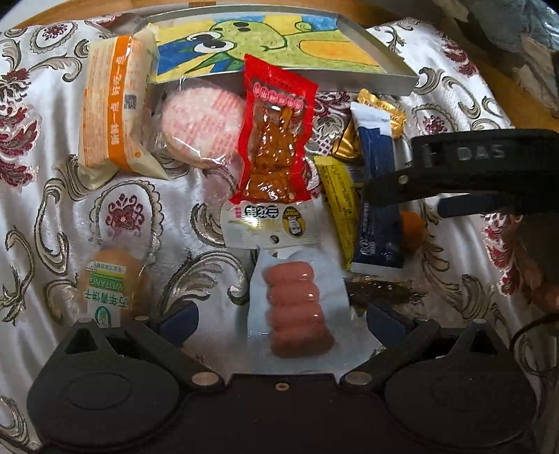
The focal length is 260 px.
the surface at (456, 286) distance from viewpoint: 19cm
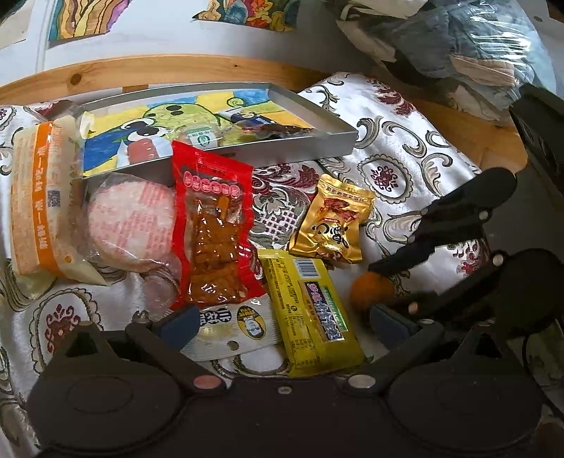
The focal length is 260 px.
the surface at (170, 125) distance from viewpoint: 31cm
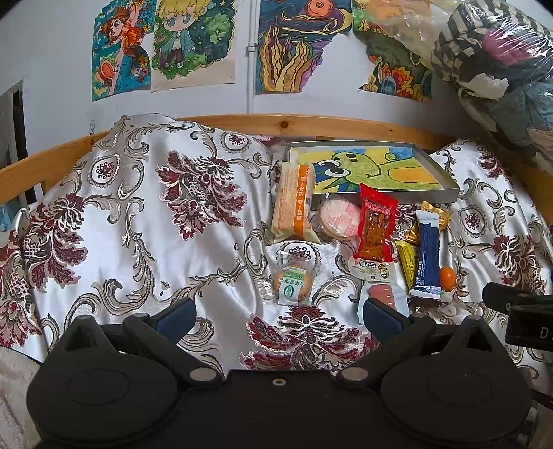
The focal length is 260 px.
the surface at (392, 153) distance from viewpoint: 62cm
